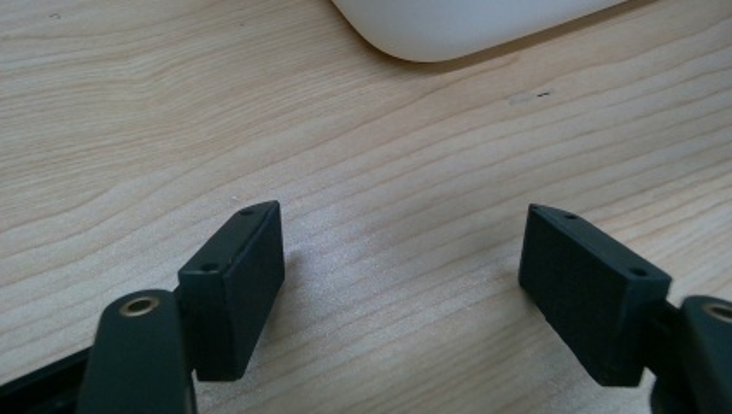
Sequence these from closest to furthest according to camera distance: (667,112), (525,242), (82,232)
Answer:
1. (525,242)
2. (82,232)
3. (667,112)

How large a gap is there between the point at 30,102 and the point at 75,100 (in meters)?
0.016

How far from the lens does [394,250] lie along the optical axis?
110 millimetres

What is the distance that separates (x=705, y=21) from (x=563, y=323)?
0.175 meters

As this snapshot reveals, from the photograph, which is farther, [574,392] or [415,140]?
[415,140]

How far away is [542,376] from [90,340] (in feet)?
0.381

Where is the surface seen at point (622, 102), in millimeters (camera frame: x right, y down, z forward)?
(96, -39, 140)

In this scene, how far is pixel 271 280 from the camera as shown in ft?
0.282

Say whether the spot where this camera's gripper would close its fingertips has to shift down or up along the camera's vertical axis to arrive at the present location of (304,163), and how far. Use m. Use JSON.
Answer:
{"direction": "up", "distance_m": 0.022}

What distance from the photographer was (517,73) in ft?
0.482

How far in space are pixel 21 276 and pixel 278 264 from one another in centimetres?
7.6

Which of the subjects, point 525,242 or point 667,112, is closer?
point 525,242

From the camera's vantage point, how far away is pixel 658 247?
0.362 feet

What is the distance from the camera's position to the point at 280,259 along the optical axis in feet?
0.306

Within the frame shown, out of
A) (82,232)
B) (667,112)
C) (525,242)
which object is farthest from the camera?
(667,112)

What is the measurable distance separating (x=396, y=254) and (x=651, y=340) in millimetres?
63

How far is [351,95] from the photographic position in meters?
0.140

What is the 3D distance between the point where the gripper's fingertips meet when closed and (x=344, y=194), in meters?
0.021

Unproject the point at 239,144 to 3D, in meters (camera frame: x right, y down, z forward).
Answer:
(-0.044, -0.022, 0.129)

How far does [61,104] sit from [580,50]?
0.203m

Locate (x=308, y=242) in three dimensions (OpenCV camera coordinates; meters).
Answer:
(-0.017, 0.010, 0.111)

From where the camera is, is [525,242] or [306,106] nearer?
[525,242]

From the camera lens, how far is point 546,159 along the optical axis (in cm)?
12.7

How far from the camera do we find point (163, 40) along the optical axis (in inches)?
6.06

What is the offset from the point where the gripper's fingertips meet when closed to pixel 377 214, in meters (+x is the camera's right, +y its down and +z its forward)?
(-0.006, -0.005, 0.002)

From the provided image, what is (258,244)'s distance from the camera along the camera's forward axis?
0.077 m

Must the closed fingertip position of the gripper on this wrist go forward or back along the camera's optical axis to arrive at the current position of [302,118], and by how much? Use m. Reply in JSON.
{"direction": "forward", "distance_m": 0.021}
